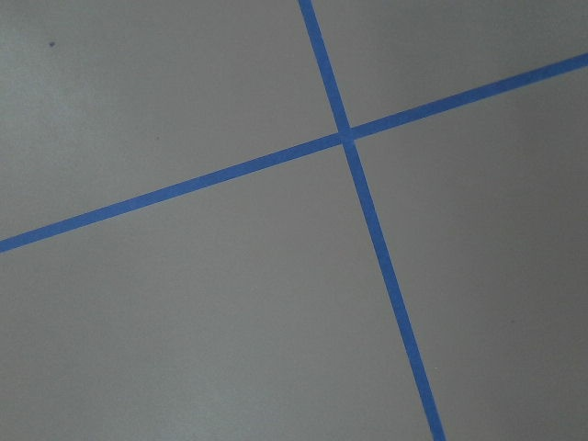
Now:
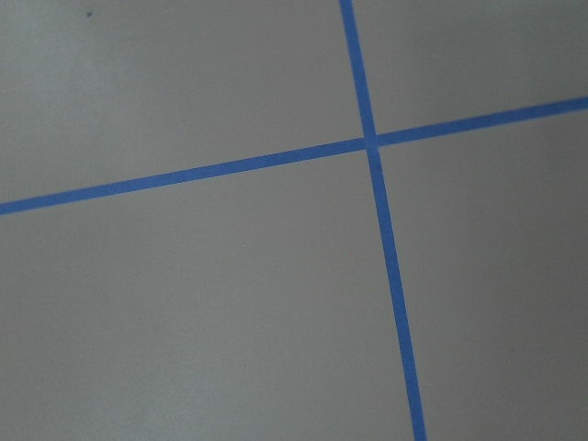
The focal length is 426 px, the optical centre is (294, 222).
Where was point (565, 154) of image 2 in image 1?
[540, 123]
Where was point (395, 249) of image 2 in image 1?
[384, 239]
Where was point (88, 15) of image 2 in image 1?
[51, 45]
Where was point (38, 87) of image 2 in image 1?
[9, 124]
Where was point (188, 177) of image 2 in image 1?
[170, 194]
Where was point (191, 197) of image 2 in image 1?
[175, 213]
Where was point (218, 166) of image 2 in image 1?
[198, 179]
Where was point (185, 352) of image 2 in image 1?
[189, 368]
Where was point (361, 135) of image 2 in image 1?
[335, 130]
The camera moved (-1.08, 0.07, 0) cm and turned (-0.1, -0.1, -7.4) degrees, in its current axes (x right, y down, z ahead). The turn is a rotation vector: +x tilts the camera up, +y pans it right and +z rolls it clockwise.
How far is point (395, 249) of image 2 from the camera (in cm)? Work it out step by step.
In image 1: (384, 239)
Lens distortion: small
With the camera's turn undone = (384, 239) rotated by (0.1, 0.1, 7.4) degrees = (382, 250)
Parallax in x = 382 - 395 = -13 px
Pixels from centre = 382 - 294 = 88 px
Depth = (focal length · move right - pixels from centre · move ahead) / parallax = (426 · (-1.08) - 88 · 0) / (-13) = (-460.08 - 0) / (-13) = -460.08 / (-13) = 35.4 cm
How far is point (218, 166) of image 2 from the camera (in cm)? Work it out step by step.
In image 1: (198, 179)
Lens distortion: small
With the camera's turn undone = (198, 179) rotated by (0.1, 0.1, 7.4) degrees = (205, 166)
Parallax in x = 205 - 218 = -13 px
Pixels from centre = 205 - 294 = -89 px
Depth = (focal length · move right - pixels from centre · move ahead) / parallax = (426 · (-1.08) - (-89) · 0) / (-13) = (-460.08 - 0) / (-13) = -460.08 / (-13) = 35.4 cm
